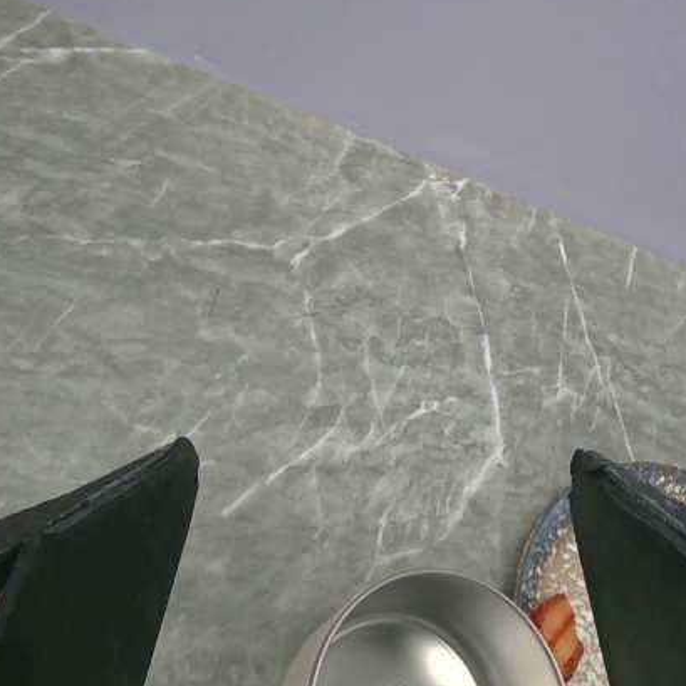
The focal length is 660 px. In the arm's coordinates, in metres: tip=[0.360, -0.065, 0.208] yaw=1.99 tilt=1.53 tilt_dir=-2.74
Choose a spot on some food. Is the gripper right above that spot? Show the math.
Food: at (556, 621)
Going straight down, the gripper lands at: (214, 657)
Error right in the picture ≈ 0.167 m
Error up in the picture ≈ 0.032 m
Picture right, in the arm's axes = (cos(yaw), sin(yaw)) = (cos(1.99), sin(1.99)) = (-0.407, 0.913)
Picture up, in the arm's axes = (-sin(yaw), cos(yaw)) = (-0.913, -0.407)
Move = error right × picture right + error up × picture up = 0.167 × (-0.407, 0.913) + 0.032 × (-0.913, -0.407) = (-0.097, 0.139) m
Goal = tip + move = (0.360, -0.065) + (-0.097, 0.139) = (0.263, 0.074) m
Distance to move = √((-0.097)² + 0.139²) = 0.169 m
Lined up (within 0.02 m)? 0.169 ≥ 0.02, so no
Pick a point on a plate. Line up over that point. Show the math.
Plate: at (549, 571)
Going straight down, the gripper lands at: (214, 657)
Error right in the picture ≈ 0.174 m
Error up in the picture ≈ 0.064 m
Picture right, in the arm's axes = (cos(yaw), sin(yaw)) = (cos(1.99), sin(1.99)) = (-0.407, 0.913)
Picture up, in the arm's axes = (-sin(yaw), cos(yaw)) = (-0.913, -0.407)
Move = error right × picture right + error up × picture up = 0.174 × (-0.407, 0.913) + 0.064 × (-0.913, -0.407) = (-0.129, 0.133) m
Goal = tip + move = (0.360, -0.065) + (-0.129, 0.133) = (0.231, 0.068) m
Distance to move = √((-0.129)² + 0.133²) = 0.185 m
Lined up before moving (within 0.02 m)? 0.185 ≥ 0.02, so no
